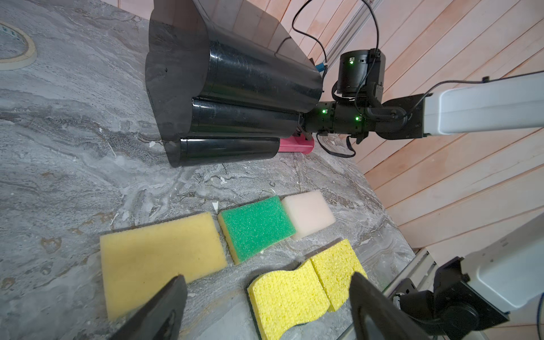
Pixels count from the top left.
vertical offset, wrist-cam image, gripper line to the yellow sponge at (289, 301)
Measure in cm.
Down by 16.2 cm.

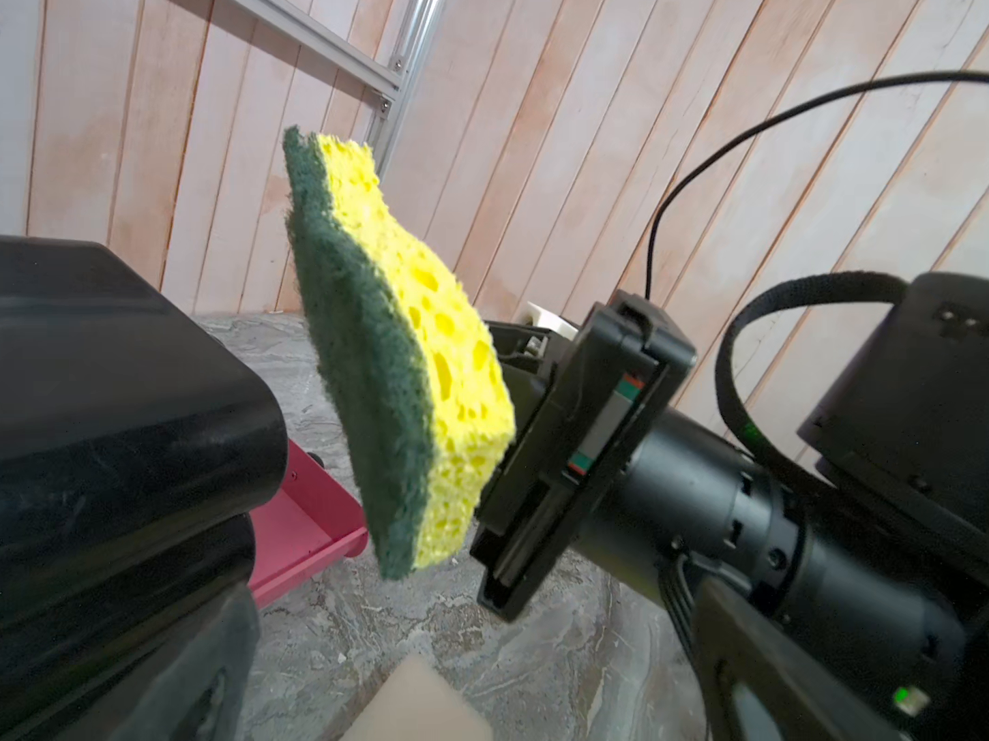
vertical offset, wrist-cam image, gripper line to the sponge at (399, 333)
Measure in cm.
Up by 5.0 cm.

